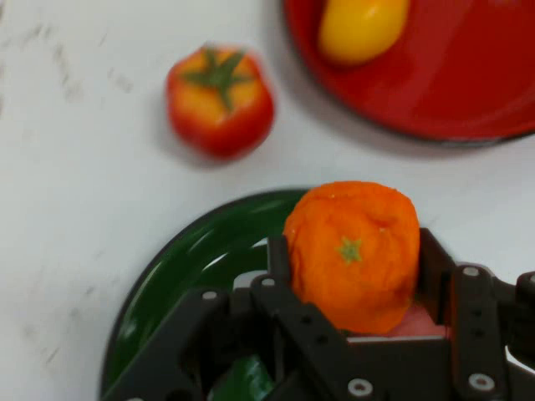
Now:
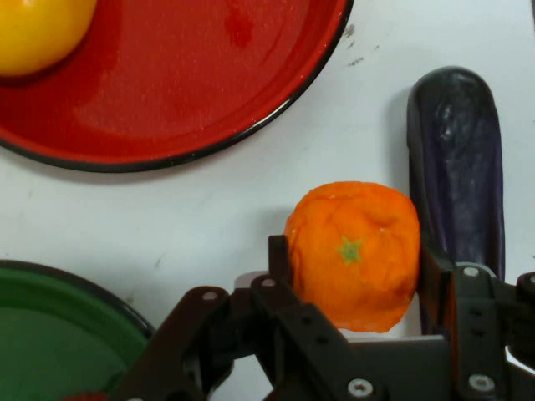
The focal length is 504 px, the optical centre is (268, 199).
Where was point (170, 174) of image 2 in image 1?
[447, 157]
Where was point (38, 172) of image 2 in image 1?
[342, 139]
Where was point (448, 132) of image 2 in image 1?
out of view
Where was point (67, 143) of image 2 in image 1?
[386, 118]
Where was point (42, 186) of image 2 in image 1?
[345, 150]
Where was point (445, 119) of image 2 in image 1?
out of view
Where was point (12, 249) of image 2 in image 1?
hidden
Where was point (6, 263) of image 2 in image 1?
hidden
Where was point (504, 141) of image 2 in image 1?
out of view
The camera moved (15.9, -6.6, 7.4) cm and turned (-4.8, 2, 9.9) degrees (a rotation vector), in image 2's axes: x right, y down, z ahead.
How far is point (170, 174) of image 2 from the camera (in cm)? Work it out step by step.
Same point in image 1: (447, 157)
Lens distortion: small
Corrected for the turn = (447, 157) rotated by (4.8, -2, -9.9) degrees = (416, 86)
Disparity in x = 416 − 170 = 246 px
Pixels from centre = 416 − 268 = 148 px
Depth = (focal length × move right − pixels from centre × move ahead) ÷ disparity = (504 × 15.9 − 148 × 7.4) ÷ 246 = (8013.6 − 1095.2) ÷ 246 = 6918.4 ÷ 246 = 28.1 cm
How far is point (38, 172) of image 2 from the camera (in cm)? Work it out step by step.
Same point in image 1: (342, 139)
Lens distortion: small
Corrected for the turn = (342, 139) rotated by (4.8, -2, -9.9) degrees = (310, 86)
Disparity in x = 310 − 38 = 272 px
Pixels from centre = 310 − 268 = 42 px
Depth = (focal length × move right − pixels from centre × move ahead) ÷ disparity = (504 × 15.9 − 42 × 7.4) ÷ 272 = (8013.6 − 310.8) ÷ 272 = 7702.8 ÷ 272 = 28.3 cm
